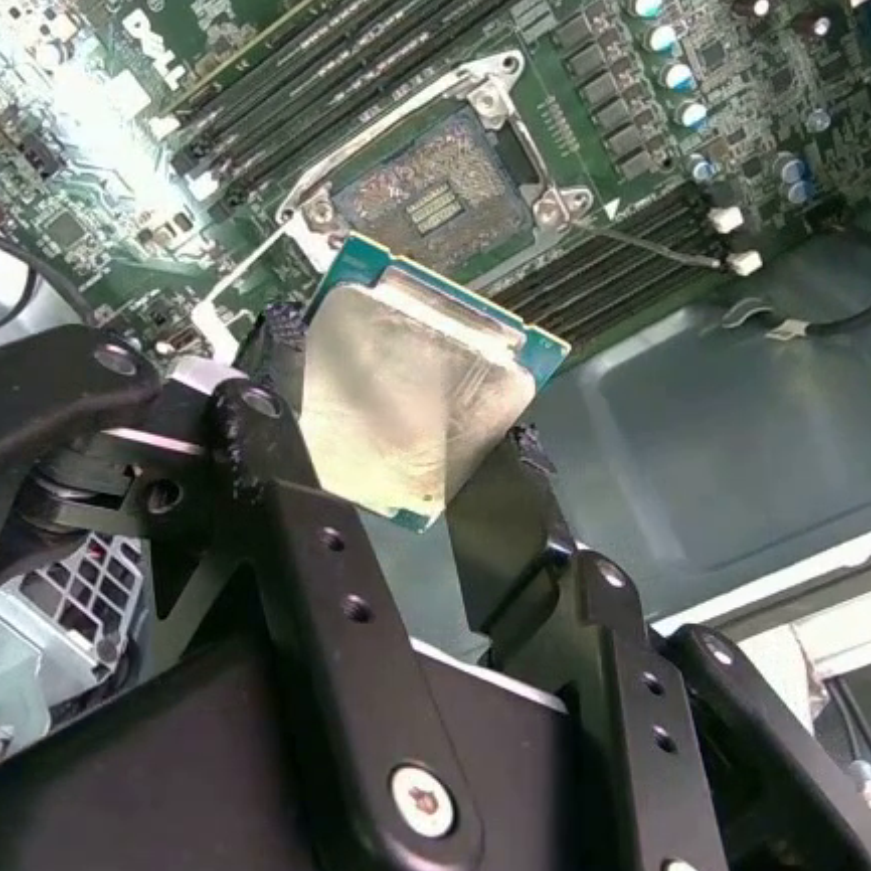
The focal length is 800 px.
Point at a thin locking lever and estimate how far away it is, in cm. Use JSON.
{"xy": [666, 254], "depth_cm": 30.3}
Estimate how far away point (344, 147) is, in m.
0.286
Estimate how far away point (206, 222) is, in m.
0.304
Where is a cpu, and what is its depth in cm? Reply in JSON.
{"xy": [415, 391], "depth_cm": 14.4}
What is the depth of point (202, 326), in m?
0.277
